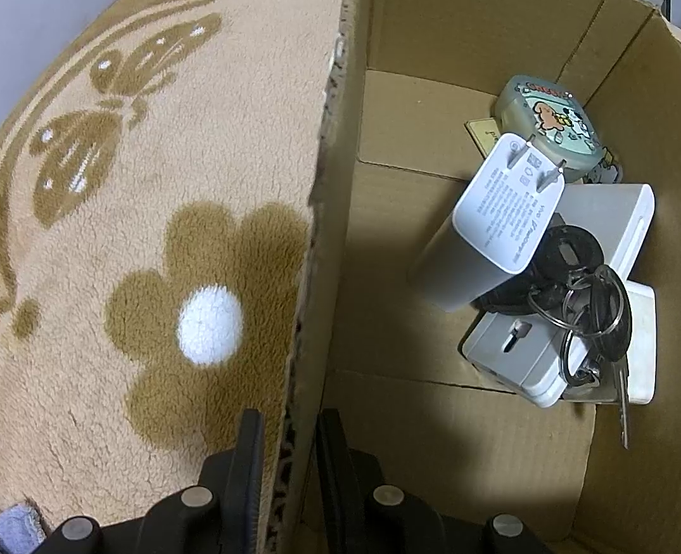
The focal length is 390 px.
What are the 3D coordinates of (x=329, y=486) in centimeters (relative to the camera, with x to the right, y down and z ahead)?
(-0.1, 4.5, 7.7)

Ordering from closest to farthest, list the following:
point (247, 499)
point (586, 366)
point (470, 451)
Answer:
point (247, 499) < point (586, 366) < point (470, 451)

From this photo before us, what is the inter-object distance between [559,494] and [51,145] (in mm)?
378

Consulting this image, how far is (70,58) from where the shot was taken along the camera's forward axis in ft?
0.834

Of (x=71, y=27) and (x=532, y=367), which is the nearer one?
(x=532, y=367)

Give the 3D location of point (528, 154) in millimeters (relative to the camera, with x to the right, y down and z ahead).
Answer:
(67, -44, 123)

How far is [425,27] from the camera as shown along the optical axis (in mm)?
166

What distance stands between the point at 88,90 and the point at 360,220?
0.792 feet

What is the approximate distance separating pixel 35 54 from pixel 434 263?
41.4 centimetres

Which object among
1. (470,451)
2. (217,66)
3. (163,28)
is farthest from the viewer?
(163,28)

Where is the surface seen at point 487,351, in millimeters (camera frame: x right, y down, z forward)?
(58, 27, 144)

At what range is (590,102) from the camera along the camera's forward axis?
177 mm

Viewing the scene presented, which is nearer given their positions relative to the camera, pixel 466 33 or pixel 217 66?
pixel 466 33

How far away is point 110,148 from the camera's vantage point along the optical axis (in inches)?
8.08

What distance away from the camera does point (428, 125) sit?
19.3 cm

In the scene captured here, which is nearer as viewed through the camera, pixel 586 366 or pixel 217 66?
pixel 586 366

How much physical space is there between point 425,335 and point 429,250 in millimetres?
40

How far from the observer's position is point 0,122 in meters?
0.248

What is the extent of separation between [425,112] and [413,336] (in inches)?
4.72

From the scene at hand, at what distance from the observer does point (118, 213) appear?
7.32 inches

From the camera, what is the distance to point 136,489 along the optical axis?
14.0 centimetres

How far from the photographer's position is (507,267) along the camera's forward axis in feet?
0.360

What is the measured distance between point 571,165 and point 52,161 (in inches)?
12.41
